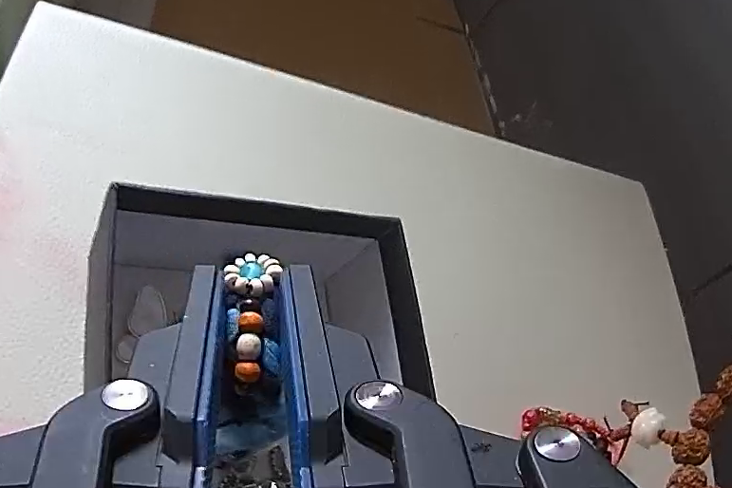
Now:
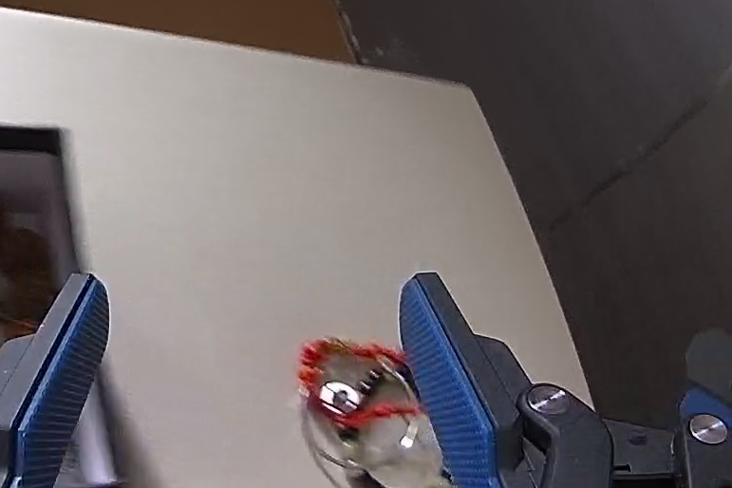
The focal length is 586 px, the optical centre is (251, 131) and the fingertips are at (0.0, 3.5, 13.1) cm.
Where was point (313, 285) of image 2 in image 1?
[495, 361]
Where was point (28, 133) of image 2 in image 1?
[369, 220]
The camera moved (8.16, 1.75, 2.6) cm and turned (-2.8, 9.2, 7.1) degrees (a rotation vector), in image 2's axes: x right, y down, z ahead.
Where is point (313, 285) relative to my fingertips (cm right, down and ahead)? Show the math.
In image 1: (495, 361)
Lens distortion: too large to triangulate
Depth by eye: about 25.5 cm
Right of the camera: about 2.8 cm
Down from the camera: about 6.9 cm
Offset = (right, down, depth) - fingertips = (2.8, 6.9, 25.5) - (0.0, 3.5, 13.1) = (2.8, 3.4, 12.4) cm
Between the fingers? no
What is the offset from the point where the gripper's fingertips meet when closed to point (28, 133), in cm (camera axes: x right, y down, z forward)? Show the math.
In image 1: (369, 220)
Lens distortion: small
Without the rotation = (369, 220) rotated by (2.8, -9.2, -7.1) degrees = (281, 180)
Shift in x = 281 - 28 = 253 px
Pixels from centre = 281 - 251 = 30 px
Depth = (focal length * move right - pixels from centre * move ahead) / shift = (586 * 8.16 - 30 * 2.6) / 253 = (4781.76 - 78) / 253 = 4703.76 / 253 = 18.6 cm
Right of the camera: about -7.5 cm
Down from the camera: about 0.1 cm
Offset = (right, down, depth) - fingertips = (-7.5, 0.1, 18.6) - (0.0, 3.5, 13.1) = (-7.5, -3.4, 5.5) cm
Between the fingers? no
